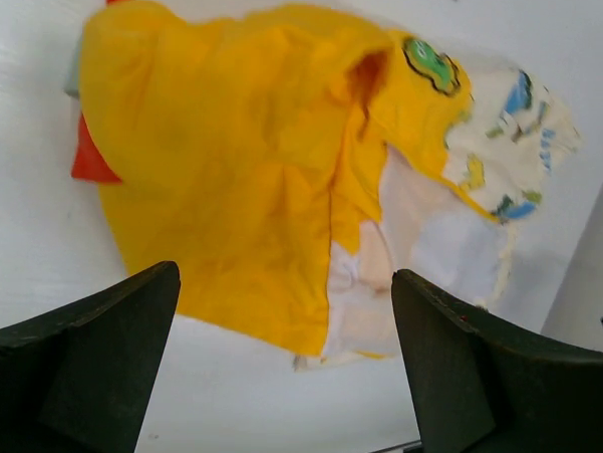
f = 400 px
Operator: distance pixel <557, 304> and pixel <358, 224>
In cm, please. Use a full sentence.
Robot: From pixel <557, 304> to pixel <358, 224> it is 62.4 cm.
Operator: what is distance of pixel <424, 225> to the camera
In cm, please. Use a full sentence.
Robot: The estimated depth of pixel <424, 225> from the camera is 43.4 cm.
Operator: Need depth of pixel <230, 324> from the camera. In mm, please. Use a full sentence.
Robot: Pixel <230, 324> sits 339 mm from the camera.
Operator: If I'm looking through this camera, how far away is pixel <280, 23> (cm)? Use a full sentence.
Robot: From the viewpoint of this photo, pixel <280, 23> is 21.3 cm away.
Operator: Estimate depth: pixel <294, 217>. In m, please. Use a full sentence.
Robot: The range from the camera to pixel <294, 217> is 0.337 m.
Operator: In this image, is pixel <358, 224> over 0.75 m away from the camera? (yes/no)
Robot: No.
